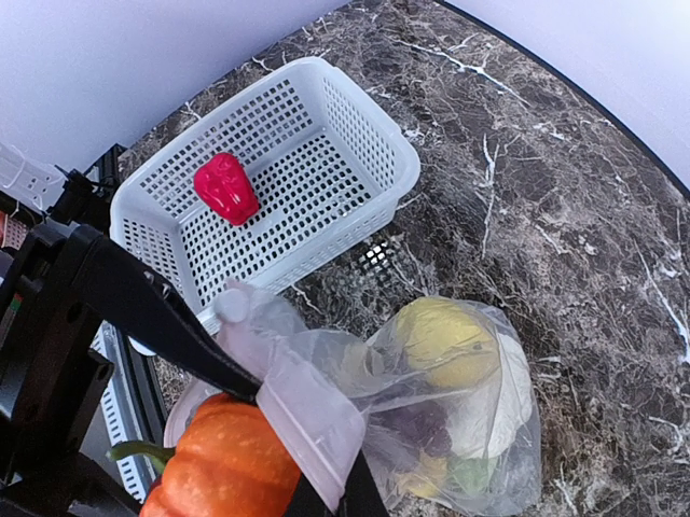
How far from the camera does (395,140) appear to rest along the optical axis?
0.333 m

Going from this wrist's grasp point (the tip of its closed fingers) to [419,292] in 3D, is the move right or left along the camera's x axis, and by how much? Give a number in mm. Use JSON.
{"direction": "right", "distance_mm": 89}

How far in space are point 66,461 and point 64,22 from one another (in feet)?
2.326

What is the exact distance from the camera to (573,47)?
0.388 m

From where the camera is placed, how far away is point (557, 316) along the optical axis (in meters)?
0.326

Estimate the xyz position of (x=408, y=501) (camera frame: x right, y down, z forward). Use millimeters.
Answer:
(72, 236, 303)

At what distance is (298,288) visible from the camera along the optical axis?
42.7 cm

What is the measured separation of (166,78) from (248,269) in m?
0.486

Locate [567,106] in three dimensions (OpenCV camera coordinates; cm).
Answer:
(31.8, -20.9, 40.6)

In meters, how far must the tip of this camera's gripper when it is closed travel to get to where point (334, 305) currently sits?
0.311

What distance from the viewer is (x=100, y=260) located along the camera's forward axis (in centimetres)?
9.5

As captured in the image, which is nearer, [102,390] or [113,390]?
[102,390]

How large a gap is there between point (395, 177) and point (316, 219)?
0.396 feet

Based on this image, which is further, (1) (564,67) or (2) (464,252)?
(1) (564,67)

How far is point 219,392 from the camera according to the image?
0.411 feet

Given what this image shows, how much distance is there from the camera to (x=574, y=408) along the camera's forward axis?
0.287 m

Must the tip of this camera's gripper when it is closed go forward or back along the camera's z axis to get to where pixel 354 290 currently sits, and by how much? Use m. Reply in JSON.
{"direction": "forward", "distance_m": 0.312}

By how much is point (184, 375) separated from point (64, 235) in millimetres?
380

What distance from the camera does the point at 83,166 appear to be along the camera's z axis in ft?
2.308

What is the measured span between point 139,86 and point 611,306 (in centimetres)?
85.7

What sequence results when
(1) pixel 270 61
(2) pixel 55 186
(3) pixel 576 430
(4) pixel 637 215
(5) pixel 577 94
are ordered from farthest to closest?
1. (1) pixel 270 61
2. (2) pixel 55 186
3. (5) pixel 577 94
4. (4) pixel 637 215
5. (3) pixel 576 430

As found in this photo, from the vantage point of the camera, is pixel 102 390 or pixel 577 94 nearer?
pixel 102 390

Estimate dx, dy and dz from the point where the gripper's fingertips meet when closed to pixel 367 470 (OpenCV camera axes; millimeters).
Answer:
(7, -6, -22)

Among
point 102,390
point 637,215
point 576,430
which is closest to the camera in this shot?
point 102,390

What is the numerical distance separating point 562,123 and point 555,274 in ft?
0.701

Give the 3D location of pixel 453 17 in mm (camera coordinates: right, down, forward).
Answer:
(209, -426, 533)

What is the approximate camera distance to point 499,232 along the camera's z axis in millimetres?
378
